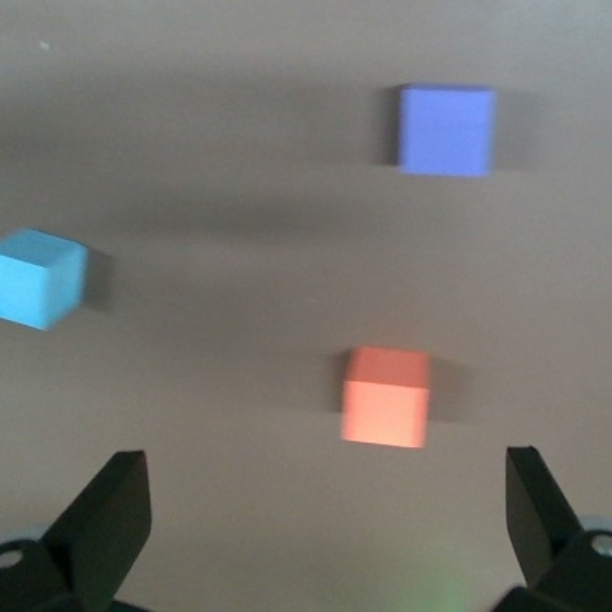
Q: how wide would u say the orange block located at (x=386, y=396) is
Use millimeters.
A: Just about 73 millimeters.
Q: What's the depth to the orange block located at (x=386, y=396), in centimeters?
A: It's roughly 51.3 centimeters from the lens.
